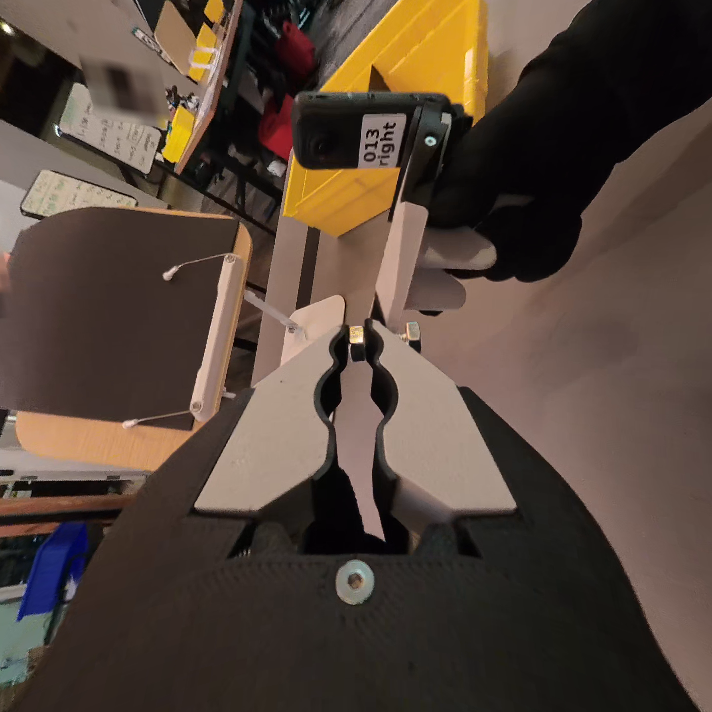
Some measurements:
Question: depth of point (x=430, y=51) relative to the wooden panel located at (x=95, y=441), how much more
Answer: 69 mm

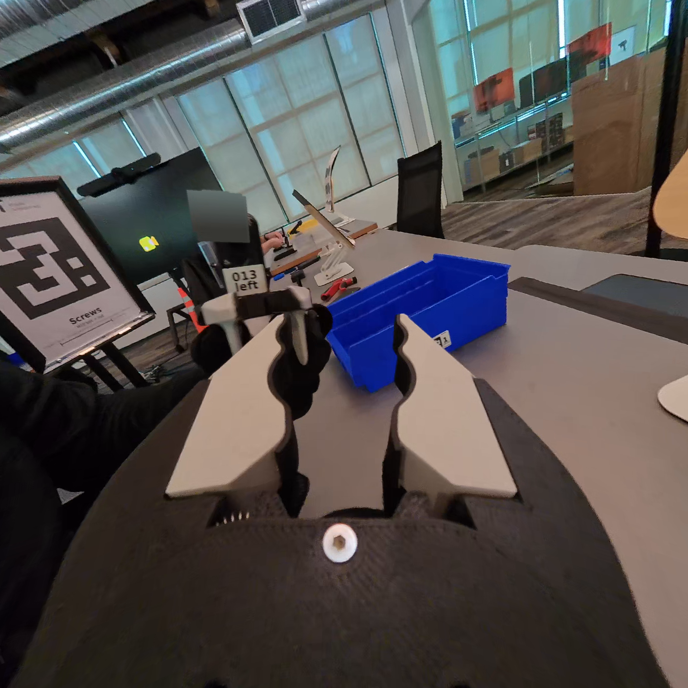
Question: depth of point (x=655, y=120) relative to the blue bin located at (x=428, y=316), how much more
Answer: 1764 mm

